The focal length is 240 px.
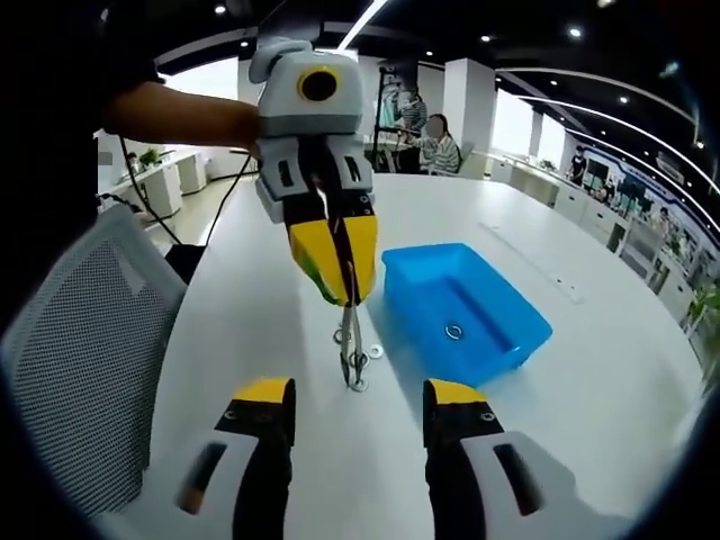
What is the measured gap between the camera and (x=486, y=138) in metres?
3.425

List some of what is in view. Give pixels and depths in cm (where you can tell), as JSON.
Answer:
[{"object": "blue container", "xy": [512, 343], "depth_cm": 21.3}, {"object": "tweezers", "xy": [350, 331]}, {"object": "white table", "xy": [260, 326], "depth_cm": 23.2}, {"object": "washers", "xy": [366, 362]}]

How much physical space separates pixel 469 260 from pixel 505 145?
5.216m

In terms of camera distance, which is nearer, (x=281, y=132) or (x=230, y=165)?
(x=281, y=132)

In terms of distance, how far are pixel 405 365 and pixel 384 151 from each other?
234.4 cm

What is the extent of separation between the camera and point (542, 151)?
3.798 metres

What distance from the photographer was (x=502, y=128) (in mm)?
3503

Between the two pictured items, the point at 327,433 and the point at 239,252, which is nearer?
the point at 327,433

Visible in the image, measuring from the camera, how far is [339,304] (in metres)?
0.121

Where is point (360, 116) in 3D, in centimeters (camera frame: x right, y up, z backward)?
(0.0, 11.9, -15.0)

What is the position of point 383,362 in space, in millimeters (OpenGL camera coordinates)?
(20, -80, -208)

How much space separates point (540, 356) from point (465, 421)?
0.220m

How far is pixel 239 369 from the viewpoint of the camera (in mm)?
187

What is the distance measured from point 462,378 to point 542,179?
3.412 metres

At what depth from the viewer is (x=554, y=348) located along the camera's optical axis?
21.1cm

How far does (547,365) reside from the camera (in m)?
0.193

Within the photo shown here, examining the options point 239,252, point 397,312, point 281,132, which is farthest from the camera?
point 239,252

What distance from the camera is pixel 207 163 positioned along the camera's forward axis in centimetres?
335.6
